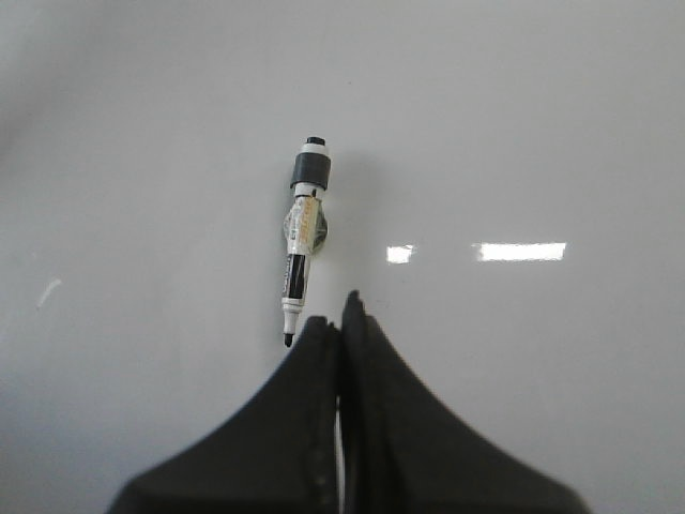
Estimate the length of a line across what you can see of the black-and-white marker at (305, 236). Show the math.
Real span: about 11.3 cm
Edges: (302, 306), (310, 137)
Span in the image = sqrt((310 - 302)^2 + (306 - 137)^2) = 169 px
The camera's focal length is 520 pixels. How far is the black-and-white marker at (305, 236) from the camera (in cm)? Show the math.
Depth = focal length * real span / span in the image = 520 * 11.3 / 169 = 34.8 cm
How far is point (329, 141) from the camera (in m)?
0.379
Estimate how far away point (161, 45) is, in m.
0.391
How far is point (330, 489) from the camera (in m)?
0.065
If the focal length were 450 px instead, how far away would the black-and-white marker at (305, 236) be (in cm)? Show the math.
Depth = focal length * real span / span in the image = 450 * 11.3 / 169 = 30.1 cm
